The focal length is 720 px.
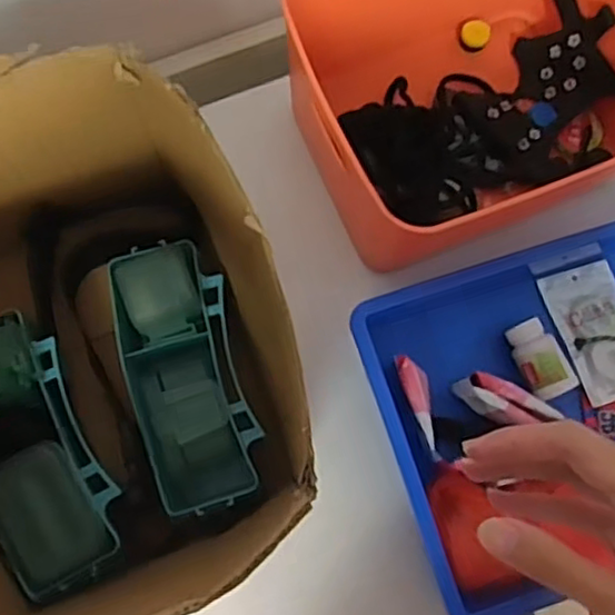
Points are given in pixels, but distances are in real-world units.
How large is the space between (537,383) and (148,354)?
0.367 metres

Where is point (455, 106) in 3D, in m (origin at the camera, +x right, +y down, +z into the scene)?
(0.157, -0.214, 0.748)

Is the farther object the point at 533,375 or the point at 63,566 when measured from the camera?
the point at 533,375

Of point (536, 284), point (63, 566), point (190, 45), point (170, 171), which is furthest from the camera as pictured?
point (190, 45)

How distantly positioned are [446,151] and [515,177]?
0.084 metres

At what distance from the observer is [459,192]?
0.703 m

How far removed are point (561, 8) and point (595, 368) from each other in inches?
15.19

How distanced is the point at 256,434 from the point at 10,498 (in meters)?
0.203

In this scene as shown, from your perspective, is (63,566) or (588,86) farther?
(588,86)

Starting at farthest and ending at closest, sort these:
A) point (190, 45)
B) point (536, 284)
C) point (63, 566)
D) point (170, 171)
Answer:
point (190, 45), point (536, 284), point (170, 171), point (63, 566)

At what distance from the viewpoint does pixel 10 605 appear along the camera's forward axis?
57.9 cm

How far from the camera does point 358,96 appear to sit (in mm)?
775

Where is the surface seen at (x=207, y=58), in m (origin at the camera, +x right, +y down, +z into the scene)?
(-0.121, -0.302, 0.845)

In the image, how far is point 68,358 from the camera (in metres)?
0.691

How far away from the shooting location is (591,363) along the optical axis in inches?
28.45

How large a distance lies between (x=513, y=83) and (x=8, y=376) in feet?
1.942

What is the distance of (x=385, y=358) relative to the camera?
2.175 ft

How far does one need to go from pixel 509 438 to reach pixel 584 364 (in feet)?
1.411

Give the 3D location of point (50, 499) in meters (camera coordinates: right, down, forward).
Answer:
(-0.207, 0.154, 0.585)

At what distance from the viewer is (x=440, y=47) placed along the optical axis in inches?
30.96

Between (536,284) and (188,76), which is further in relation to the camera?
(188,76)

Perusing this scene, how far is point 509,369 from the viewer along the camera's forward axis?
71.2 cm

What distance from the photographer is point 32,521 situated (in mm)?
582
